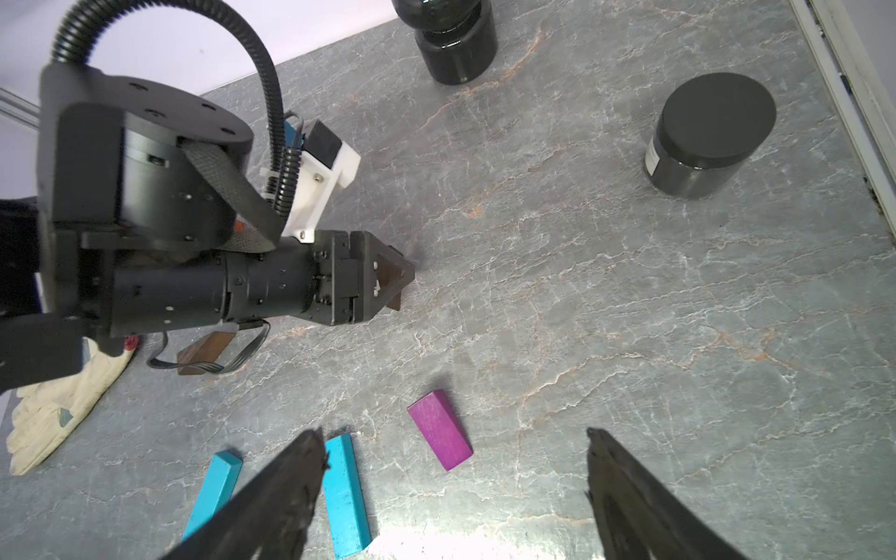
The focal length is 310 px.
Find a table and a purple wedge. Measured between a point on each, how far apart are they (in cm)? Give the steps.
Table: pixel (630, 339), depth ~ 26.5 cm
Purple wedge: pixel (440, 430), depth ~ 27.7 cm
Offset in the image plane ~ 17.8 cm
Depth offset = 27.7 - 26.5 = 1.2 cm
Distance = sqrt(offset in the image plane**2 + depth offset**2) = sqrt(17.8**2 + 1.2**2) = 17.8 cm
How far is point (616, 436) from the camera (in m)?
0.251
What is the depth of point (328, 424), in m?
0.328
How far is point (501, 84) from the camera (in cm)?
37.1
